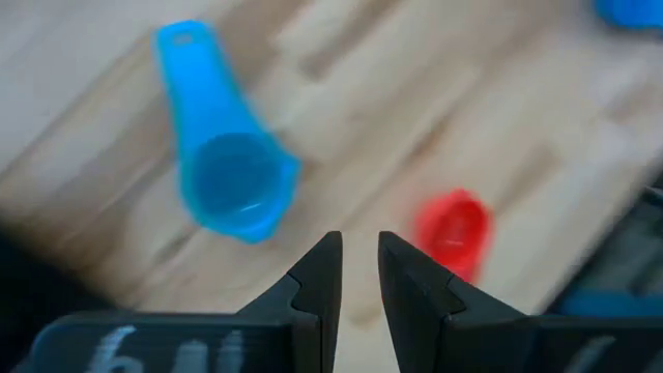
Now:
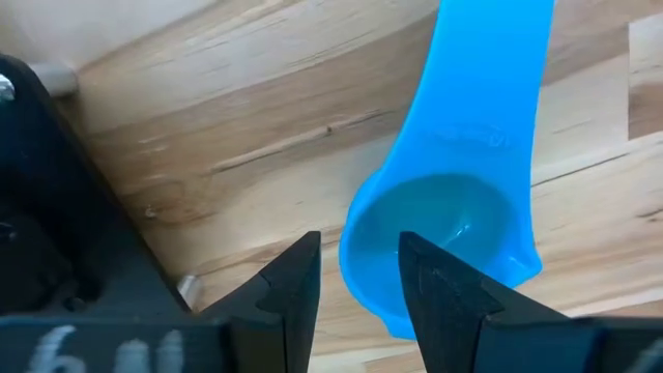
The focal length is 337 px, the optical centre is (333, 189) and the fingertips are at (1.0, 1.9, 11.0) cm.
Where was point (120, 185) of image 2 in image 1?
[46, 252]
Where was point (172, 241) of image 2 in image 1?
[98, 276]
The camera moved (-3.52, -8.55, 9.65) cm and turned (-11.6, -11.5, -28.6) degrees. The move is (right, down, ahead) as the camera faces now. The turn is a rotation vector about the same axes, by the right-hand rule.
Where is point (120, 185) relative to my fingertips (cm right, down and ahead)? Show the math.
Match in image 1: (46, 252)
Lens distortion: small
Corrected for the turn = (46, 252) rotated by (11.6, 11.5, 28.6) degrees = (160, 69)
Disparity in y = 69 - 185 = -116 px
Pixels from centre = 69 - 189 = -120 px
Depth = (focal length × move down - pixels from centre × move ahead) / disparity = (337 × (-8.55) - (-120) × 9.65) / (-116) = (-2881.35 - (-1158)) / (-116) = -1723.35 / (-116) = 14.9 cm
Right of the camera = (x - centre x) × depth / focal length = (120 - 333) × 14.9 / 337 = -9.4 cm
Down from the camera = (y - centre y) × depth / focal length = (185 - 189) × 14.9 / 337 = -0.2 cm
From the fingertips = (right, down, depth) - fingertips = (-9.4, -0.2, 14.9) - (1.0, 1.9, 11.0) = (-10.4, -2.1, 3.9) cm
Is that point where the fingertips would close? no
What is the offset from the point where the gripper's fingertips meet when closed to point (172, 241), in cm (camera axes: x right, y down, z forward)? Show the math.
Match in image 1: (98, 276)
Lens distortion: small
Corrected for the turn = (98, 276) rotated by (11.6, 11.5, 28.6) degrees = (190, 110)
Disparity in y = 110 - 241 = -131 px
Pixels from centre = 110 - 189 = -79 px
Depth = (focal length × move down - pixels from centre × move ahead) / disparity = (337 × (-8.55) - (-79) × 9.65) / (-131) = (-2881.35 - (-762.35)) / (-131) = -2119 / (-131) = 16.2 cm
Right of the camera = (x - centre x) × depth / focal length = (172 - 333) × 16.2 / 337 = -7.7 cm
Down from the camera = (y - centre y) × depth / focal length = (241 - 189) × 16.2 / 337 = 2.5 cm
From the fingertips = (right, down, depth) - fingertips = (-7.7, 2.5, 16.2) - (1.0, 1.9, 11.0) = (-8.7, 0.6, 5.2) cm
Is that point where the fingertips would close? no
